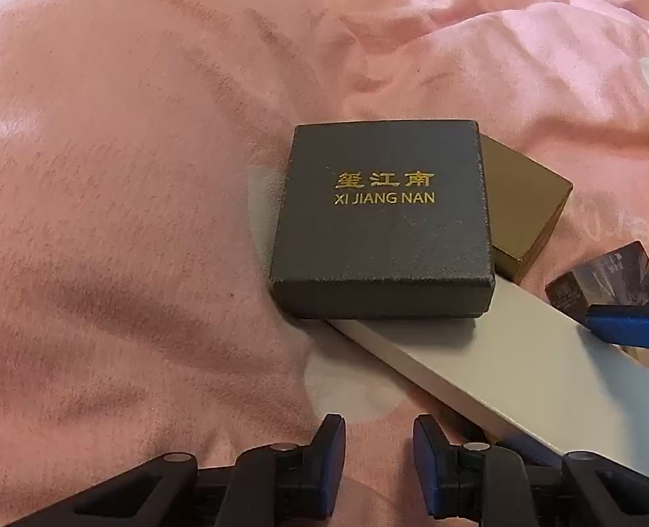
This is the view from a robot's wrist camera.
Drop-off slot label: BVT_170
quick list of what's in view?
dark, gold, white and small patterned boxes, blue item, pink fabric, gripper jaws
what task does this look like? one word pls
Stacking
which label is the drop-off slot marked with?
The drop-off slot is labelled BVT_170.
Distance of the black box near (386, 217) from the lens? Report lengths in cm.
15.6
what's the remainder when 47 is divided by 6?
The remainder is 5.
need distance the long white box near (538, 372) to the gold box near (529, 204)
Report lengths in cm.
8.0
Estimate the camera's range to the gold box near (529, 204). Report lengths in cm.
19.9
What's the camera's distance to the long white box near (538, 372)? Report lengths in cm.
15.6
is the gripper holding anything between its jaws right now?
No, the jaws are empty.
